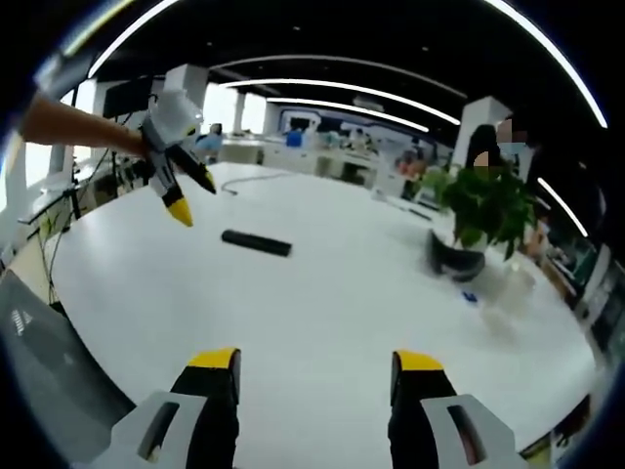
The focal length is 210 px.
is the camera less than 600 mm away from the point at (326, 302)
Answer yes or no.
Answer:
Yes.
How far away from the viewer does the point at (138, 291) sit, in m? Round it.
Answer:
Approximately 0.24 m.
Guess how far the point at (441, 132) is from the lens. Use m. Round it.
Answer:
The depth is 3.59 m.
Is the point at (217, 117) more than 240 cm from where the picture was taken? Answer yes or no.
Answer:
Yes.
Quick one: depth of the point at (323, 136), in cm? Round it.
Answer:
315 cm or so.
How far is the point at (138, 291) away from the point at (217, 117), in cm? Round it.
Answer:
My estimate is 498 cm.
